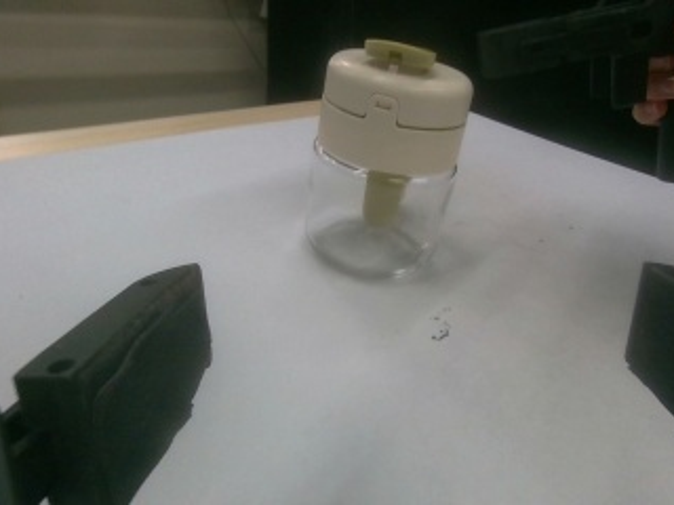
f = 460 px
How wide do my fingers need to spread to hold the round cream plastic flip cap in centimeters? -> About 7.2 centimeters.
